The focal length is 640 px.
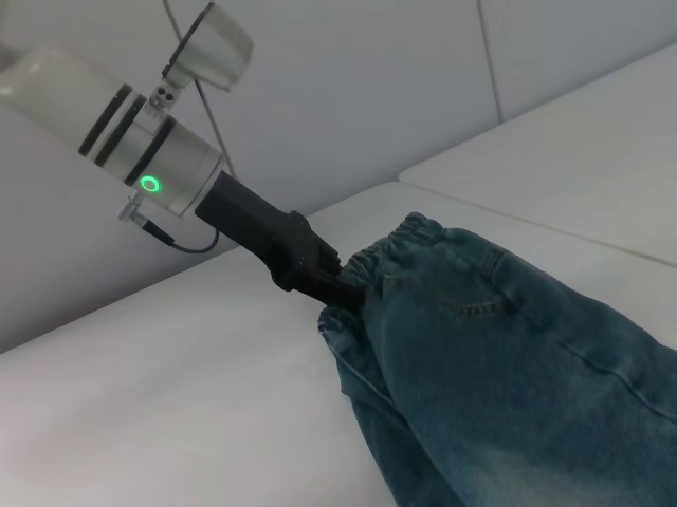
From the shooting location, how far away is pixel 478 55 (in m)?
0.89

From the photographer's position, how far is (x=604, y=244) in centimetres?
54.3

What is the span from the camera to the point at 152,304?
724mm

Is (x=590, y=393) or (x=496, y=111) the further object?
(x=496, y=111)

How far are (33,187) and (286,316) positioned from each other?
0.33 metres

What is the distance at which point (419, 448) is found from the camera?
1.262 ft

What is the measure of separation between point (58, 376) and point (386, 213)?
39.4cm

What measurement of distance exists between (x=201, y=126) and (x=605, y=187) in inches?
17.87

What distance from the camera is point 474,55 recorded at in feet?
2.91

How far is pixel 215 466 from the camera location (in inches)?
17.09

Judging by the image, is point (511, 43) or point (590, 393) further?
point (511, 43)

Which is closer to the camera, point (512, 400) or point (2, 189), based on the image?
point (512, 400)

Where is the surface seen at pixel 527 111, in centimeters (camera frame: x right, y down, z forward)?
(27.0, -21.4, 95.8)

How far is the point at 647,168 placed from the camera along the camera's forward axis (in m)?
0.65

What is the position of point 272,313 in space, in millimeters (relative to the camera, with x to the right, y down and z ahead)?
(-70, 56, 616)

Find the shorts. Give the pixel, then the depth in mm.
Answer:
[508, 370], 418 mm

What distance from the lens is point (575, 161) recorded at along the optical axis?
73.0 cm

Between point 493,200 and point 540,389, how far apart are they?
0.34 meters
